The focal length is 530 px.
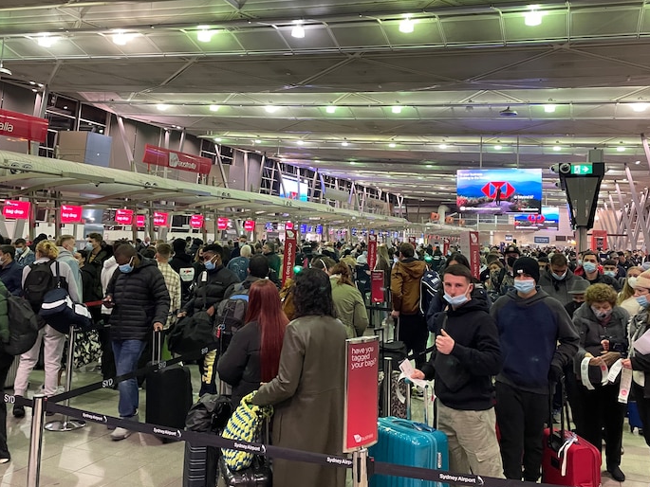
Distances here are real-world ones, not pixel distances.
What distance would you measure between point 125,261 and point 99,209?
15705mm

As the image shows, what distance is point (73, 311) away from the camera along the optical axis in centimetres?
509

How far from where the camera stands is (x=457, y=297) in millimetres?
3220

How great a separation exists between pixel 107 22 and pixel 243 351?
11076 mm

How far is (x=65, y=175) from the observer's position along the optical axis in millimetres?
8912

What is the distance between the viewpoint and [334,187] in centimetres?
4443

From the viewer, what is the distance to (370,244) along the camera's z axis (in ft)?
38.5

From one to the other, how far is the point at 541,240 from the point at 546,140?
36.2 meters

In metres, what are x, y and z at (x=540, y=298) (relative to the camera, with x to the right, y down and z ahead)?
(1.47, 0.38, 3.63)

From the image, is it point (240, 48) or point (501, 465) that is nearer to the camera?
point (501, 465)

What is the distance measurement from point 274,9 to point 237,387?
922cm

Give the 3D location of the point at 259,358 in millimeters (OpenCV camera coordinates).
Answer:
(-395, 694, 3184)

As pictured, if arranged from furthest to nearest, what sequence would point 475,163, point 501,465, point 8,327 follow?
point 475,163, point 8,327, point 501,465

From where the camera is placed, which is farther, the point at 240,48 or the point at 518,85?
the point at 518,85

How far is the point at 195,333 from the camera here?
547cm

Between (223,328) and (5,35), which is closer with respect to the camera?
(223,328)

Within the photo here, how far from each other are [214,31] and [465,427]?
10.9m

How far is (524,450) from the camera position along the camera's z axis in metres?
3.76

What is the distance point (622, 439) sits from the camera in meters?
4.91

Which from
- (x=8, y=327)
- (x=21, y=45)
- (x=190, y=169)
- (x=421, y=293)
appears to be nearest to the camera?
(x=8, y=327)

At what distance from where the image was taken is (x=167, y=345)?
6.73 m

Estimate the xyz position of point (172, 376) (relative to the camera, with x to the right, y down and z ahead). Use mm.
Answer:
(-1428, 1244, 4932)

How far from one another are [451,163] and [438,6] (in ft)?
65.0
